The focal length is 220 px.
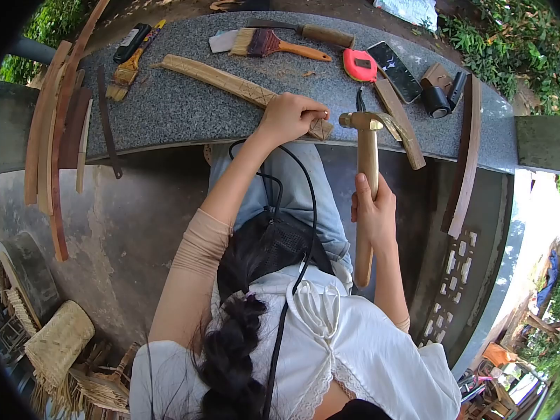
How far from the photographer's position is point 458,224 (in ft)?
1.263

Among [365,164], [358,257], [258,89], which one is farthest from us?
[358,257]

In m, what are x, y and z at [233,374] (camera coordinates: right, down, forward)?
(-0.043, 0.141, 0.142)

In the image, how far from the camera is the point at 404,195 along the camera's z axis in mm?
1042

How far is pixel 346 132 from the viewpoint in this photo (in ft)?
1.206

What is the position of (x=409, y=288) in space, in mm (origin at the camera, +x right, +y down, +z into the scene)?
(865, 532, 1182)

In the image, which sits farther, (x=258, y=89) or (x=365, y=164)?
(x=258, y=89)

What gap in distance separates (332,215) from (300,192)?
3.26 inches

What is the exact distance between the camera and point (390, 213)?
289 millimetres

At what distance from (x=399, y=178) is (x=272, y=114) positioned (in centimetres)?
96.7

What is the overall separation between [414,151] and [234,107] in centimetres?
36.0

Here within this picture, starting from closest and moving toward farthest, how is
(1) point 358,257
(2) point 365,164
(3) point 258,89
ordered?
1. (2) point 365,164
2. (3) point 258,89
3. (1) point 358,257

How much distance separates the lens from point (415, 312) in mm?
1152

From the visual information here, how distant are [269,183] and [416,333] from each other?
4.871 ft

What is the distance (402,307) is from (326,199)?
0.265m

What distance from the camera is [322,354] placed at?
17.6 cm

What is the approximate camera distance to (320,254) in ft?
1.174

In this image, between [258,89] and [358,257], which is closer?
[258,89]

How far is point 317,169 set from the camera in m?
0.448

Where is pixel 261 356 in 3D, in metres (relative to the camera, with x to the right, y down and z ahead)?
(-0.021, 0.139, 0.170)

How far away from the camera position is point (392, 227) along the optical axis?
293 millimetres

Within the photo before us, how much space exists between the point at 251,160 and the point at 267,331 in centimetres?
22.2
